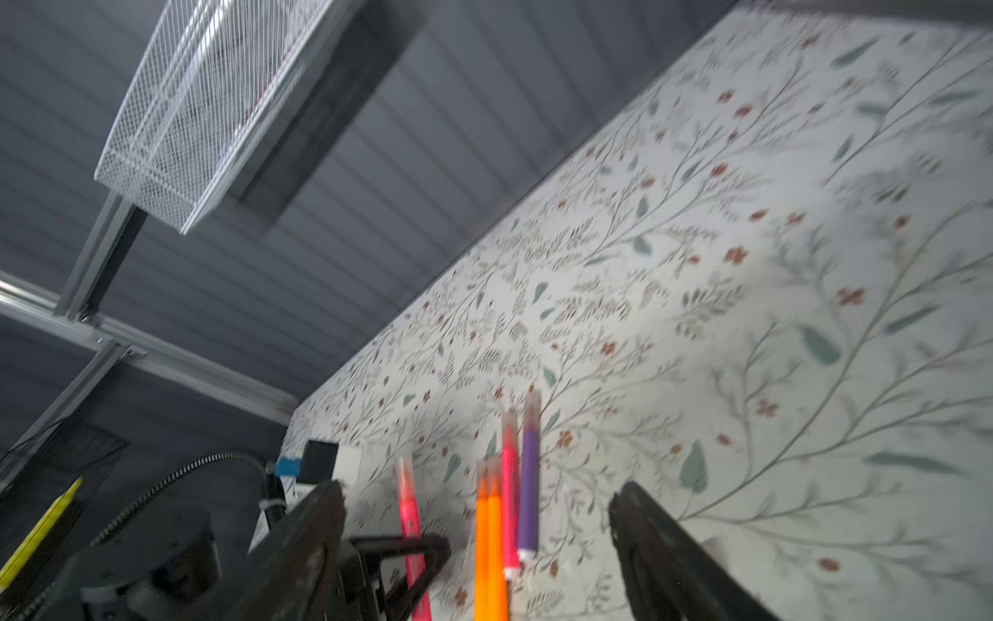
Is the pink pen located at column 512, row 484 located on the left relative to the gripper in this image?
No
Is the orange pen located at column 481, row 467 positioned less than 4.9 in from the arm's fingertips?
No
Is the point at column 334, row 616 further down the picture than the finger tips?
Yes.
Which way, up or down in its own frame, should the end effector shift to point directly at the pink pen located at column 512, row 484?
To aim directly at the pink pen located at column 512, row 484, the end effector must shift, in its own frame, down.
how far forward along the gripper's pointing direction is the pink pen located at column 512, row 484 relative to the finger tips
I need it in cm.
Roughly 16 cm.
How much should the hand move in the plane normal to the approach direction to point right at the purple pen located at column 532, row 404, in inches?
Move the gripper 2 in to the right and 6 in down.
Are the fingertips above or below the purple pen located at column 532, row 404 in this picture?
The fingertips appear below the purple pen located at column 532, row 404 in the picture.
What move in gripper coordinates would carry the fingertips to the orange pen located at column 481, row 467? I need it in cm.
In the end effector's own frame, reaching the orange pen located at column 481, row 467 takes a move of 1 cm to the right, 22 cm down and 19 cm forward.
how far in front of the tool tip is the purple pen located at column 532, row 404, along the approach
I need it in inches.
Still 8 in.
